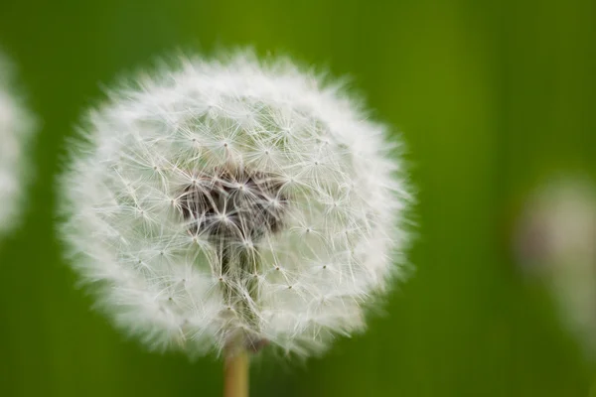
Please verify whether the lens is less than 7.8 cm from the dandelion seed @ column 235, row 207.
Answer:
no
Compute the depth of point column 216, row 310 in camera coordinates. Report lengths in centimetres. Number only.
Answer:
12.7
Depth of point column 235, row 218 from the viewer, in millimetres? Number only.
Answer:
128
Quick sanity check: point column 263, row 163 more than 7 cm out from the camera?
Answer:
yes
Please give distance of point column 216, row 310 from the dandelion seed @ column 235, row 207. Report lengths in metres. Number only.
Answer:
0.013
